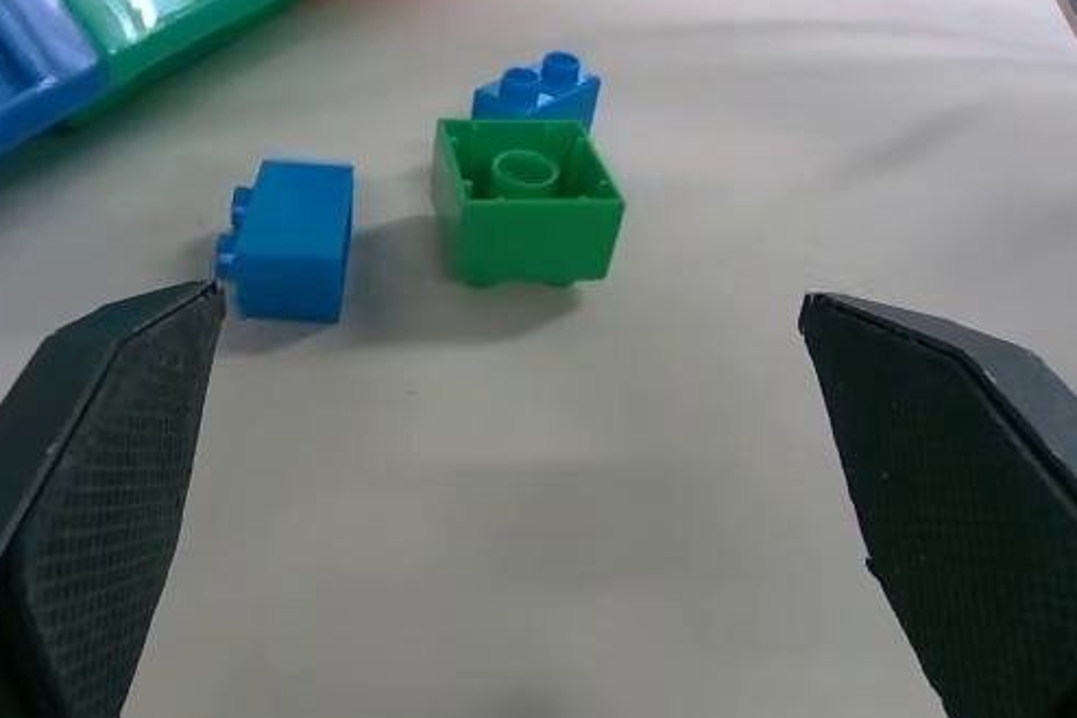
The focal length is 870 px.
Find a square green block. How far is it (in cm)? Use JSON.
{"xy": [530, 206], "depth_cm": 16.5}
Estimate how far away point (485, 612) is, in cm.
12.1
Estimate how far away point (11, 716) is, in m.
0.06
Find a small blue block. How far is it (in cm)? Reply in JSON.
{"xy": [554, 90], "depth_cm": 21.0}
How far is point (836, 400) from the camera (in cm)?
9.7
